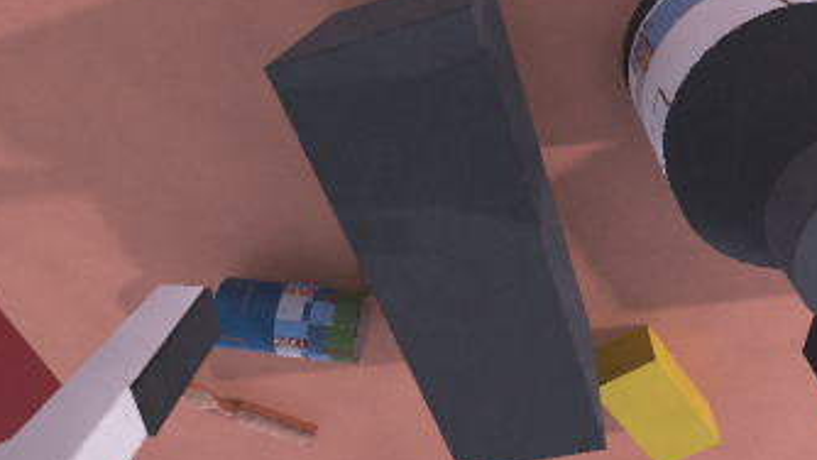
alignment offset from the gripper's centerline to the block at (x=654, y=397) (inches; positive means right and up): [2, -4]
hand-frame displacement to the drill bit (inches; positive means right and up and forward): [-4, -5, 4]
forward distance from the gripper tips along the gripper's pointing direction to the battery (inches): 3
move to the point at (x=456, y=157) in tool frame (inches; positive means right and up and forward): [-1, 0, 2]
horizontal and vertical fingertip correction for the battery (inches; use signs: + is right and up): [-3, -3]
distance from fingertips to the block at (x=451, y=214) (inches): 2
